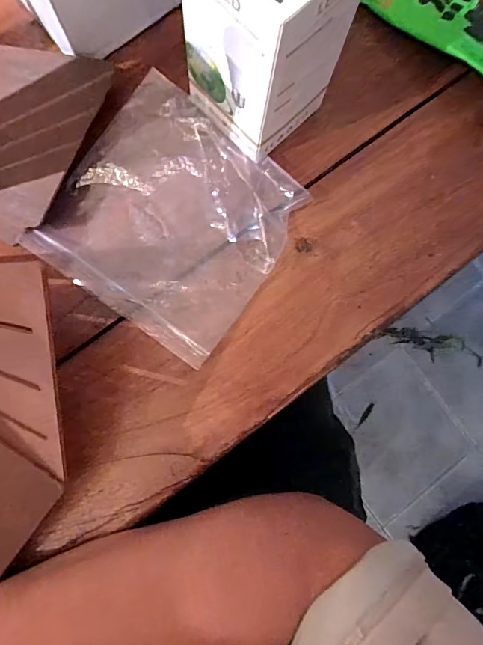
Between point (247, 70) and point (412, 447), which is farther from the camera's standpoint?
point (412, 447)

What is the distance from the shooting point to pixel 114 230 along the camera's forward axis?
290mm

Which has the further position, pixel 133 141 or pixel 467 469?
pixel 467 469

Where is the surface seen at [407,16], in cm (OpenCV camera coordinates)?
(11.8, -21.8, 31.0)

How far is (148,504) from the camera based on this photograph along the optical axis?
0.885ft

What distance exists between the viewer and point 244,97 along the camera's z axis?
252 mm

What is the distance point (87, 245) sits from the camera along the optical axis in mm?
288

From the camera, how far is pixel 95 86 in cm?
27.6

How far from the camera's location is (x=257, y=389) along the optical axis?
28.6 cm

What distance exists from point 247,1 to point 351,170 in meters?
0.138

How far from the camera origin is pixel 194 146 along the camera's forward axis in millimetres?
291

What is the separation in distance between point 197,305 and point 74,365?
87 mm

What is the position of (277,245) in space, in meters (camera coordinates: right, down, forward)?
(0.023, -0.051, 0.288)

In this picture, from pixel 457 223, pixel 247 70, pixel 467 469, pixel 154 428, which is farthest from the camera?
pixel 467 469

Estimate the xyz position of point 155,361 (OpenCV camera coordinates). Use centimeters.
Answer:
(-5.5, 2.5, 28.2)

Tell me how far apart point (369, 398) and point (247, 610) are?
2.761ft

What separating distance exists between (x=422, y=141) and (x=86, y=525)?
13.49 inches

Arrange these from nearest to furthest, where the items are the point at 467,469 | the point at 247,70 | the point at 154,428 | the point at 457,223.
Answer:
the point at 247,70 < the point at 154,428 < the point at 457,223 < the point at 467,469

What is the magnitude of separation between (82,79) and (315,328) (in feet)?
0.715

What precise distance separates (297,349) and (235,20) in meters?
0.186

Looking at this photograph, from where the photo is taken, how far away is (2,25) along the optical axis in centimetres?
30.8

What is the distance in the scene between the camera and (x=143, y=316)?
28.1 cm
